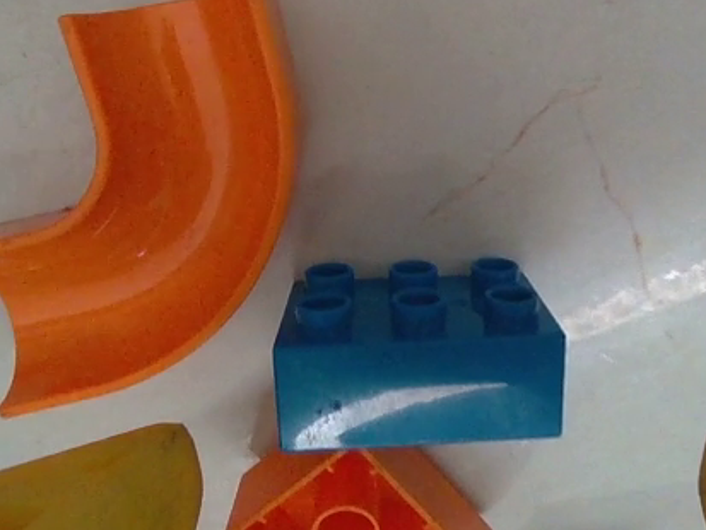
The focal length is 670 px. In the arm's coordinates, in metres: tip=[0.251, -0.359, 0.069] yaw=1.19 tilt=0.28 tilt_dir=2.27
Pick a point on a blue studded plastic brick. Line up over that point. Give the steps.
Blue studded plastic brick: pixel (417, 363)
Where the gripper would land: (435, 399)
Gap right in the image ≈ -0.003 m
Gap up in the image ≈ 0.006 m
Image right, in the arm's axes = (cos(yaw), sin(yaw)) = (cos(1.19), sin(1.19)) = (0.372, 0.928)
Image up, in the arm's axes = (-sin(yaw), cos(yaw)) = (-0.928, 0.372)
Move = gap right × image right + gap up × image up = -0.003 × (0.372, 0.928) + 0.006 × (-0.928, 0.372) = (-0.007, -0.001) m
New position = tip + move = (0.251, -0.359) + (-0.007, -0.001) = (0.244, -0.360) m
Distance to move = √((-0.007)² + (-0.001)²) = 0.007 m
Lined up before the move (within 0.02 m)? 0.007 < 0.02, so yes
